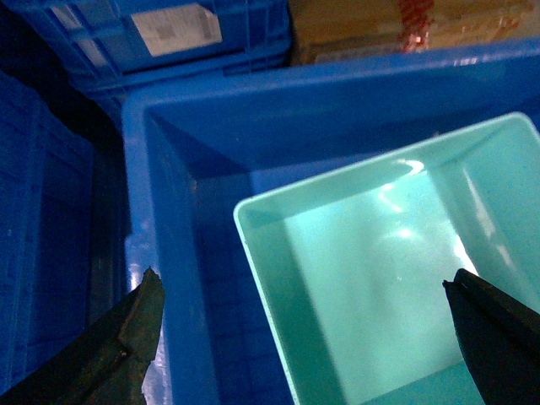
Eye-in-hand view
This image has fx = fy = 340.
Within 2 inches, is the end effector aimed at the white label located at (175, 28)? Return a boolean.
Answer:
false
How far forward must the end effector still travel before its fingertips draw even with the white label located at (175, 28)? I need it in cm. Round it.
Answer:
39
